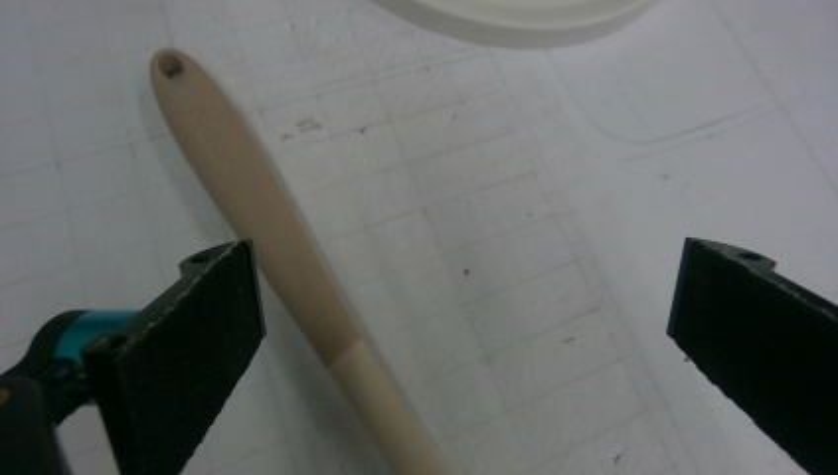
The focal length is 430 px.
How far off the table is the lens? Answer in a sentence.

The camera is 15.2cm above the table.

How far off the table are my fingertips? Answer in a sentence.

The fingertips are 4.4cm off the table.

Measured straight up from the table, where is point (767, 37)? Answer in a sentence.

Measured up from the table, point (767, 37) is at 0.0cm.

